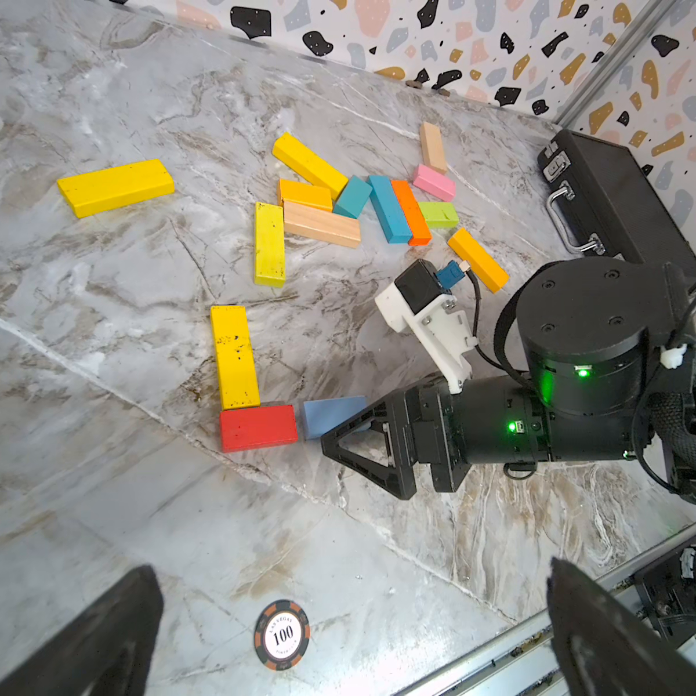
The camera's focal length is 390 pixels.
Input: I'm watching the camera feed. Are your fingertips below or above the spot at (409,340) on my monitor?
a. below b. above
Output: a
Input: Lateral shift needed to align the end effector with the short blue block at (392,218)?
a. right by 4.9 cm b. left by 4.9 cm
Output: a
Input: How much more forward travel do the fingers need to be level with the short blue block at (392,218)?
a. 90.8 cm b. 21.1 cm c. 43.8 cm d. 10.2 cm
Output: c
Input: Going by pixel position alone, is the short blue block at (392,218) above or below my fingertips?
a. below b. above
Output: b
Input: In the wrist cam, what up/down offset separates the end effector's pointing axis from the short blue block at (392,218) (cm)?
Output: Up by 1.9 cm.
